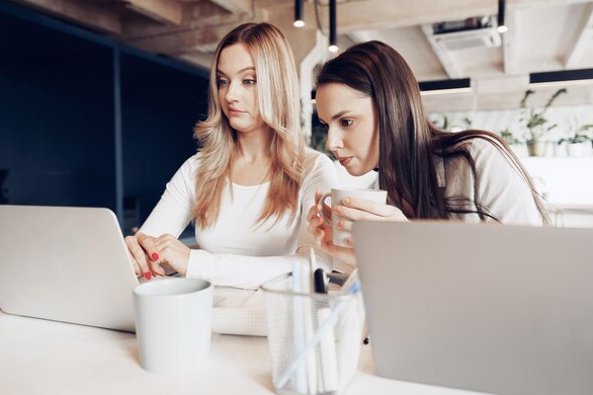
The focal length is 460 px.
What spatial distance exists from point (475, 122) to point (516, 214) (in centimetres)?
1030

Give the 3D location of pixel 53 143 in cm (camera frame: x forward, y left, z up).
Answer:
(464, 246, 55)

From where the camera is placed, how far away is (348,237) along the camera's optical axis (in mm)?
842

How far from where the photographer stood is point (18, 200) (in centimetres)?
472

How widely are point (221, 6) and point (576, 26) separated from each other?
470cm

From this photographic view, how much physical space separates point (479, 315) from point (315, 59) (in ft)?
14.8

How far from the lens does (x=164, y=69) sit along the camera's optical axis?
5038 mm

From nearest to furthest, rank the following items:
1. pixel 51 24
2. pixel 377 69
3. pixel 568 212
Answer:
pixel 377 69
pixel 51 24
pixel 568 212

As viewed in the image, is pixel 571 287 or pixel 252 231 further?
pixel 252 231

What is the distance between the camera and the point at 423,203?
1.20 m

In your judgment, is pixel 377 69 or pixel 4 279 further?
pixel 377 69

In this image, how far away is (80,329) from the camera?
815 mm

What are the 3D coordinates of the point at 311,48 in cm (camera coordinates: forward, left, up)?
(465, -15, 150)

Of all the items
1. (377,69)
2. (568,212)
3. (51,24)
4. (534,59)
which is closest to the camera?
(377,69)

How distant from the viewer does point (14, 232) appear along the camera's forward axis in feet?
2.60

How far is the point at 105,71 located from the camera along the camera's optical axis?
408cm

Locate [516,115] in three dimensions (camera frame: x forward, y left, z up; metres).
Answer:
(10.31, -4.87, 1.80)

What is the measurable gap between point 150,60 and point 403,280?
14.8 feet

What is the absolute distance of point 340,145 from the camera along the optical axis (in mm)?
1243

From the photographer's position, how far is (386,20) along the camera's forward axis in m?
4.42

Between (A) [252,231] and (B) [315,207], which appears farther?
(A) [252,231]

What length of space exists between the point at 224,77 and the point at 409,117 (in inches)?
27.7

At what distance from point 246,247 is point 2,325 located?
2.57 feet
